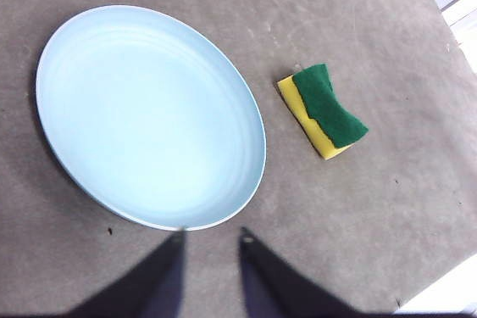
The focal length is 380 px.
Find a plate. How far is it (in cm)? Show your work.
Position in the image: (147, 114)
Edges: (54, 34), (247, 203)
Apparent size = sqrt((247 - 54)**2 + (203 - 34)**2) = 257 px
Actual size ~ 20.1 cm
Distance = focal length * actual size / apparent size = 380 * 20.1 / 257 = 29.7 cm
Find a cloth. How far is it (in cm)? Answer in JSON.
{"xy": [324, 110], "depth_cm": 43.5}
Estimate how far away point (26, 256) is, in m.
0.240
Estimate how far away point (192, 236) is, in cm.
31.2
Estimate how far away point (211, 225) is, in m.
0.300
